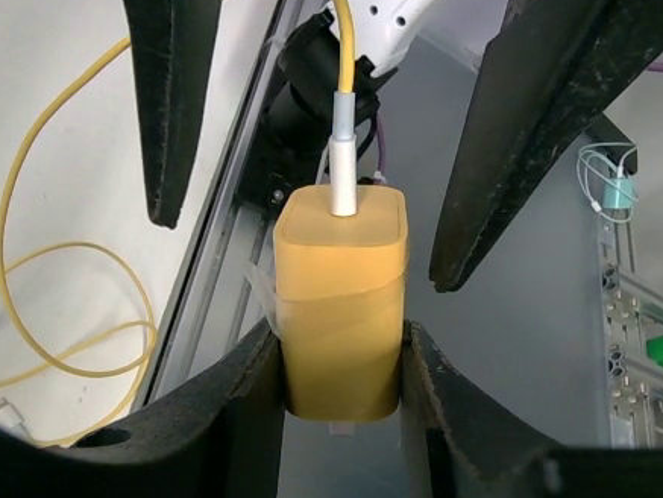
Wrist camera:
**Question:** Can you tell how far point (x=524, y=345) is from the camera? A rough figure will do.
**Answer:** 65 cm.

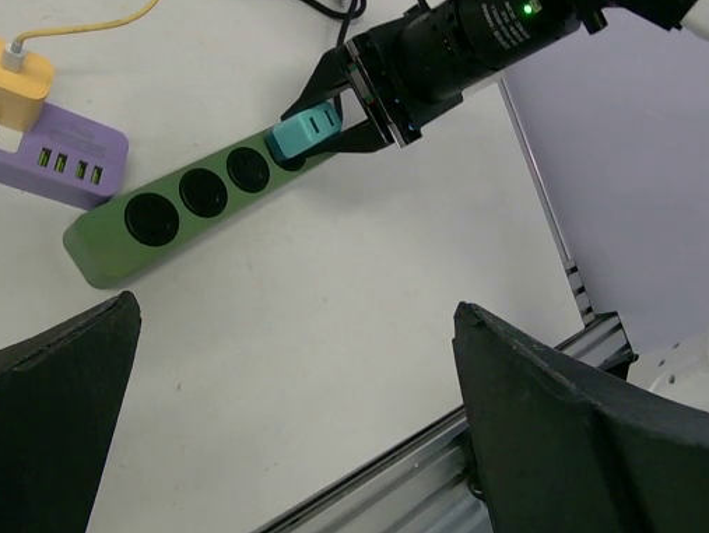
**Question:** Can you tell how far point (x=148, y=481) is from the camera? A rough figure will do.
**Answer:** 34 cm.

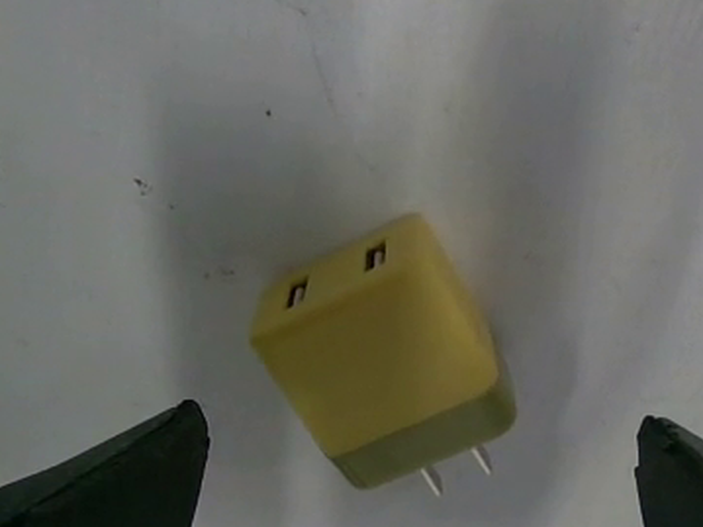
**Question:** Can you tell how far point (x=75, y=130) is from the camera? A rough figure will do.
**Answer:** 16 cm.

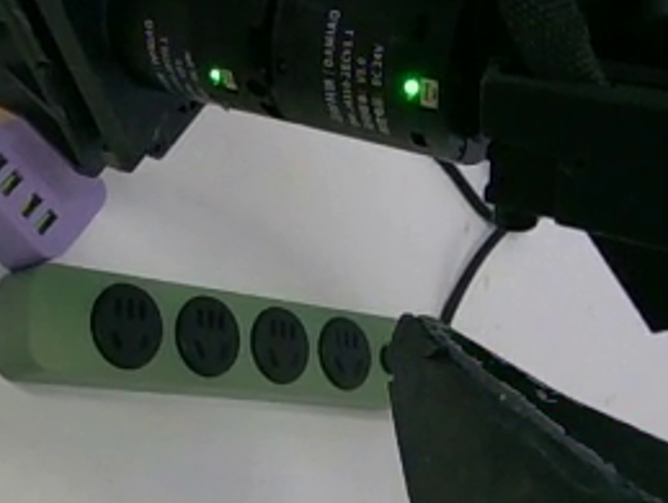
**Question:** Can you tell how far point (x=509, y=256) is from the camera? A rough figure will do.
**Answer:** 69 cm.

